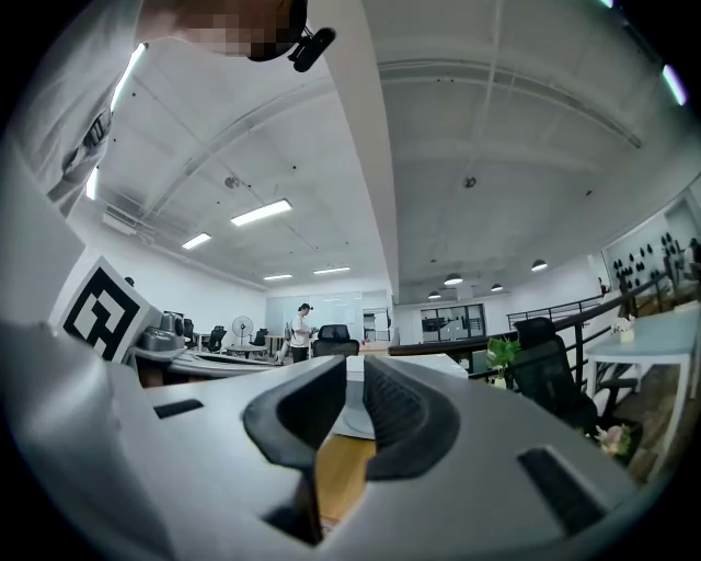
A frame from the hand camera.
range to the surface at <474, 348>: 2.7 feet
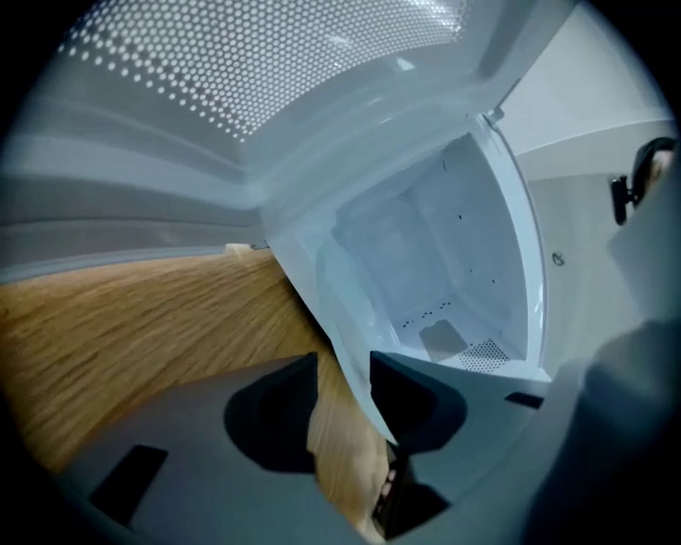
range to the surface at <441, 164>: 0.5 feet
